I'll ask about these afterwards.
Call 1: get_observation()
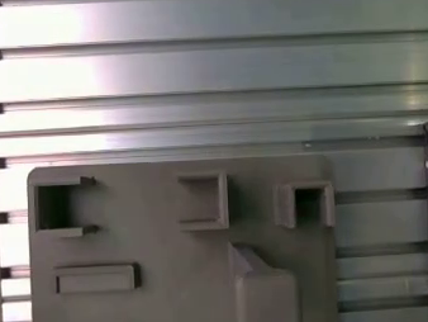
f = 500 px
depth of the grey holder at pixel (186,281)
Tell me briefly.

It's 35.6 cm away.

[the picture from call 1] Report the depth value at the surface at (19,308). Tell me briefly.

It's 35.7 cm away.

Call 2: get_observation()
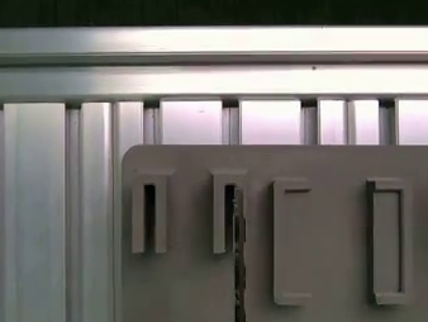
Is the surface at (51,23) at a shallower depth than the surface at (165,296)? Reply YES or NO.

NO

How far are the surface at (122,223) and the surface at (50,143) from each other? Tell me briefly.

~5.4 cm

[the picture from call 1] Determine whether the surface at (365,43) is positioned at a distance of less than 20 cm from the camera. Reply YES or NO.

NO

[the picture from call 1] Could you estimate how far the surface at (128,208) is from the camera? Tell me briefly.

It's about 35.8 cm away.

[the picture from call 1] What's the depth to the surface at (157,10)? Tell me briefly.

37.3 cm or so.

